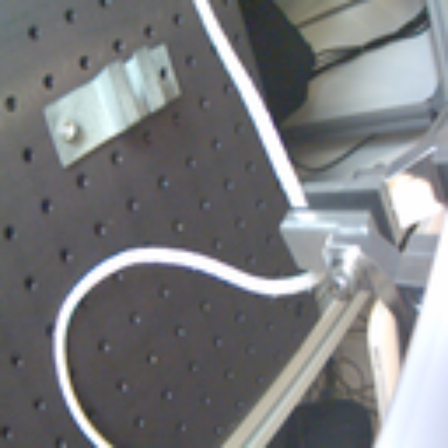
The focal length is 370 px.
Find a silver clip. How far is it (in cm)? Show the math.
Location: (106, 106)
Opposite edges: (97, 79), (127, 127)
Apparent size = √((127 − 97)² + (127 − 79)²) = 57 px
Real size ≈ 3.3 cm
Depth = focal length × real size ÷ apparent size = 370 × 3.3 ÷ 57 = 21.4 cm
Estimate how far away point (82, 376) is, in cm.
21.5
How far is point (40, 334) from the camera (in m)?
0.199
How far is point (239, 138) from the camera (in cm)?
28.6
